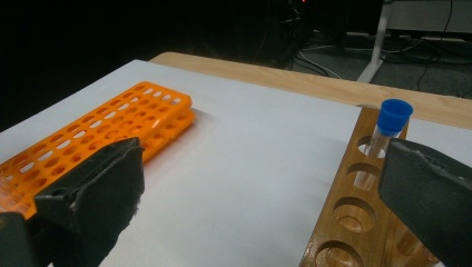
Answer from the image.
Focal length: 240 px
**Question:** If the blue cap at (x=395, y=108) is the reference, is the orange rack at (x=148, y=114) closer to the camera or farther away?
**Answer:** farther

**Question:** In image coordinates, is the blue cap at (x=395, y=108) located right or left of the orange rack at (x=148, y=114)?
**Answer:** right

